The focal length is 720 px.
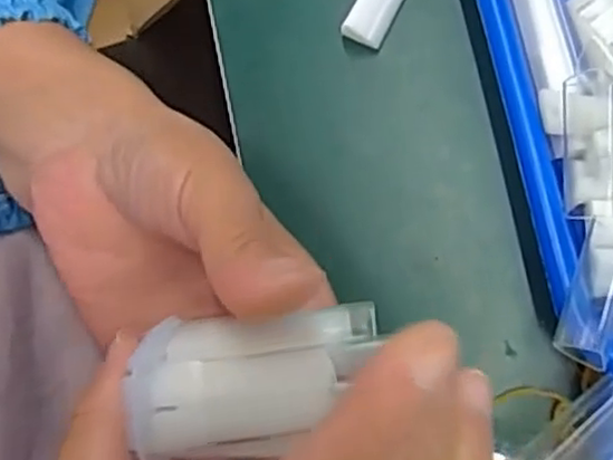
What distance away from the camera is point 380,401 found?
0.134 meters

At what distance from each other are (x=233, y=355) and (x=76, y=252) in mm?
75

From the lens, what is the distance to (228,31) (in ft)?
1.025

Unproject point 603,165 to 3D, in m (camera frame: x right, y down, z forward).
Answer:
(0.117, -0.025, 0.266)

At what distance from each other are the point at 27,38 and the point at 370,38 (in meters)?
0.133

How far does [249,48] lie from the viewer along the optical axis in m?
0.312

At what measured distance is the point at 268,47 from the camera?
1.023 ft

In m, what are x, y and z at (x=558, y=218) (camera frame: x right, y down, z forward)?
(0.097, -0.004, 0.264)

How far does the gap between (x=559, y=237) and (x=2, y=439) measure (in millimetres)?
204

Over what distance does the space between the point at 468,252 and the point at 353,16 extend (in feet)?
0.366

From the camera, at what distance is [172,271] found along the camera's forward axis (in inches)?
9.66

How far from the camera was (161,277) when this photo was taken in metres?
0.247

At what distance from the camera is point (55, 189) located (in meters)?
0.240

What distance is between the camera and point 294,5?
0.317 m

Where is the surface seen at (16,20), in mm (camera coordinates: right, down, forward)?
(-109, -81, 283)

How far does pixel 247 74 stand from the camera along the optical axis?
31.2 centimetres

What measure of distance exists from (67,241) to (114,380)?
2.35 inches
